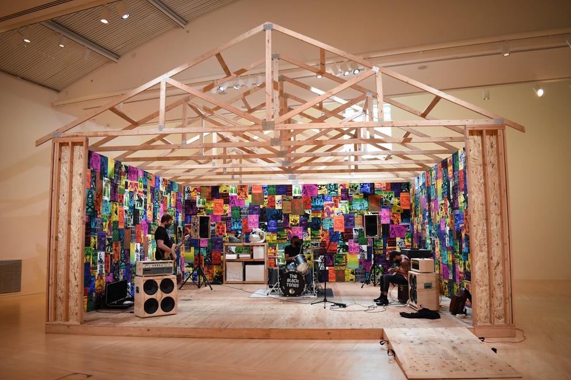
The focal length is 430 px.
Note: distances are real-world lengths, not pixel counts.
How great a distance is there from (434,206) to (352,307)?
3067 mm

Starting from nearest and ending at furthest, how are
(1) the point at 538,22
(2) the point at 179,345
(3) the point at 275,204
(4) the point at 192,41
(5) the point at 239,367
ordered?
(5) the point at 239,367
(2) the point at 179,345
(1) the point at 538,22
(4) the point at 192,41
(3) the point at 275,204

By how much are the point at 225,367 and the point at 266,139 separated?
375 cm

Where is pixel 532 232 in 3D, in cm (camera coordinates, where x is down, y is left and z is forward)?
(122, -716, 1253)

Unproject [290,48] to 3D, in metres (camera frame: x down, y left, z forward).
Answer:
(-3.03, -0.12, 9.27)

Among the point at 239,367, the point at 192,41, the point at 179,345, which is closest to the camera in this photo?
the point at 239,367

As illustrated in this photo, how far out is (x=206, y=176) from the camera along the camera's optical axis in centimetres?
1173

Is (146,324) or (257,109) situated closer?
(146,324)

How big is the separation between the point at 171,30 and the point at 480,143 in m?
7.26

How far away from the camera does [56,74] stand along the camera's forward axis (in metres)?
10.4

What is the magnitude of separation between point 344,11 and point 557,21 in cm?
391

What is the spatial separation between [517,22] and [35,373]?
30.2 feet

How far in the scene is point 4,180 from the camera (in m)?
9.93

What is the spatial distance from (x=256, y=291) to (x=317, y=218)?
2.78 metres

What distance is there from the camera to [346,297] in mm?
8711

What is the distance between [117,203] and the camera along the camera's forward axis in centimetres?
848

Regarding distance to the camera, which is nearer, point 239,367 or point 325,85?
point 239,367

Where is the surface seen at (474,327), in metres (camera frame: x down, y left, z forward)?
(1.87, -2.57, 5.88)

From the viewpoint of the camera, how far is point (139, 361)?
4.96 meters

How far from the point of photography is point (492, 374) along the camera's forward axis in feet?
13.7

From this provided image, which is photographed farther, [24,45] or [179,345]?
[24,45]

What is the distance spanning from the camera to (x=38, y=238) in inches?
411

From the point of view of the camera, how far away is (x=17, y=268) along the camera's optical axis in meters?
9.86
